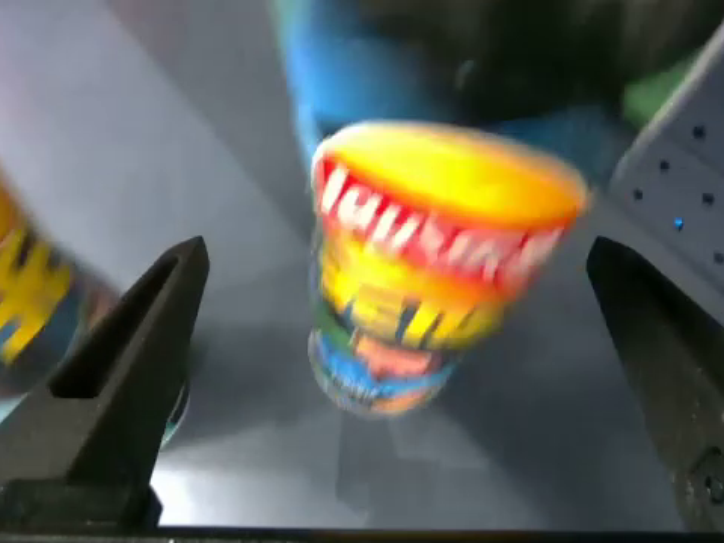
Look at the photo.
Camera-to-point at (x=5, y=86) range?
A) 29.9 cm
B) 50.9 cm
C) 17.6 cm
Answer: A)
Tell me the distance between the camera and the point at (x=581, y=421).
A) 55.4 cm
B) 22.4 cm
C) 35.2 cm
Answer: B)
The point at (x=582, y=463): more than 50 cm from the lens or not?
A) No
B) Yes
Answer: A)
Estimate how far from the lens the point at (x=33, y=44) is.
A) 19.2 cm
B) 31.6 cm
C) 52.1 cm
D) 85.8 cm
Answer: B)
